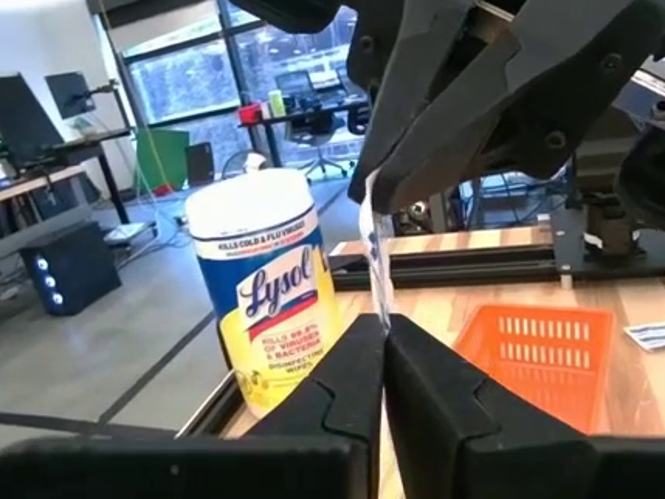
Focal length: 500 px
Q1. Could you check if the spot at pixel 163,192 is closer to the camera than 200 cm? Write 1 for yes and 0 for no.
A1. 0

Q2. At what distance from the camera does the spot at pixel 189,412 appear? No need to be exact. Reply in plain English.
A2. Its depth is about 204 cm.

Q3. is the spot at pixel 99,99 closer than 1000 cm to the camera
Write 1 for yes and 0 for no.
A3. 1

